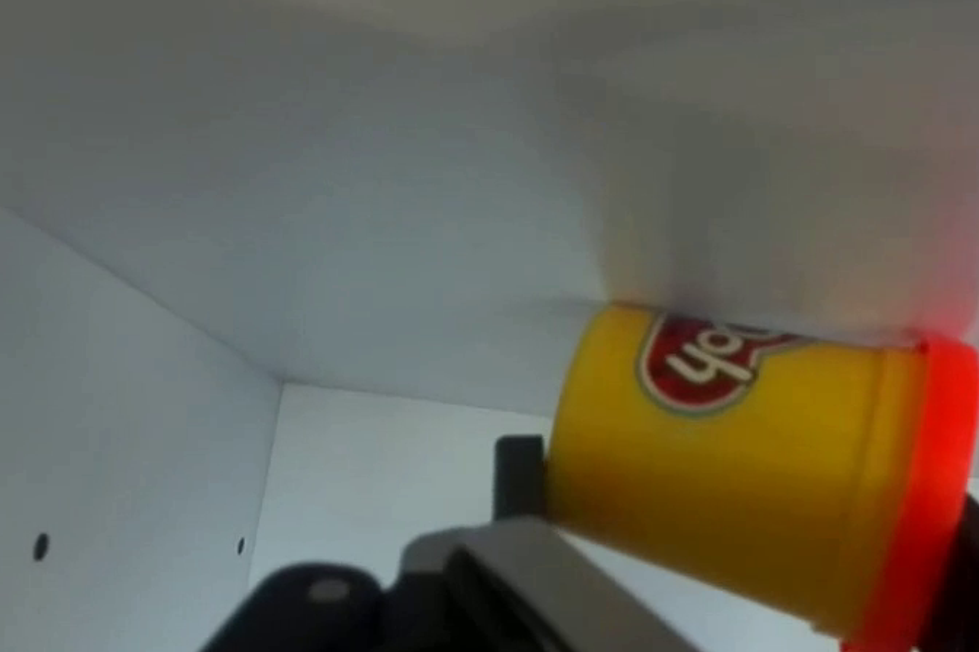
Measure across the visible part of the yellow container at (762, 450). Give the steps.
Physical span ≈ 5.6 cm
Edges: (557, 408), (958, 517)
Apparent span = √((958 - 557)² + (517 - 408)²) = 416 px
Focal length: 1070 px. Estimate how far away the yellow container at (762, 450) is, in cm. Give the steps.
Distance = focal length × physical span / apparent span = 1070 × 5.6 / 416 = 14.4 cm
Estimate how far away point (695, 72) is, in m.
0.09
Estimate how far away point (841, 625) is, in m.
0.14
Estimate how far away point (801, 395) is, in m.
0.14
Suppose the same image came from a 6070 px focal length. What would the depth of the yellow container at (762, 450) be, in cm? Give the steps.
Distance = focal length × physical span / apparent span = 6070 × 5.6 / 416 = 81.7 cm
